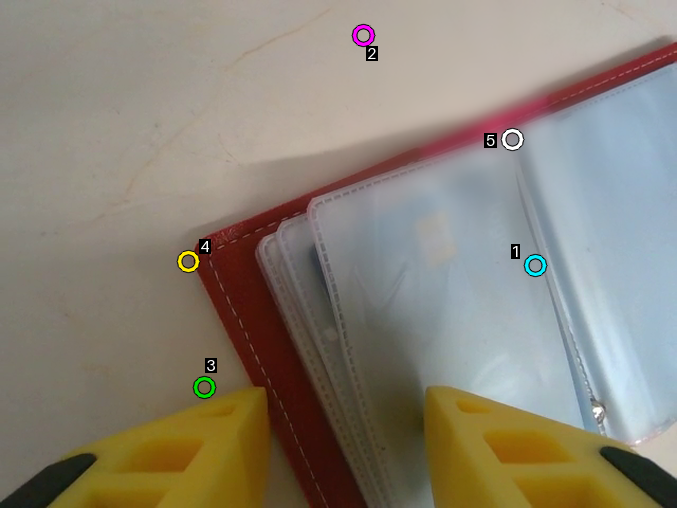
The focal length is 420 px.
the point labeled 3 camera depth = 9.1 cm.
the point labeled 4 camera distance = 9.0 cm.
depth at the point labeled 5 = 10.8 cm.
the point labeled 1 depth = 10.8 cm.
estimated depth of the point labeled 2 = 10.0 cm.
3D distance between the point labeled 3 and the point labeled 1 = 8.7 cm.
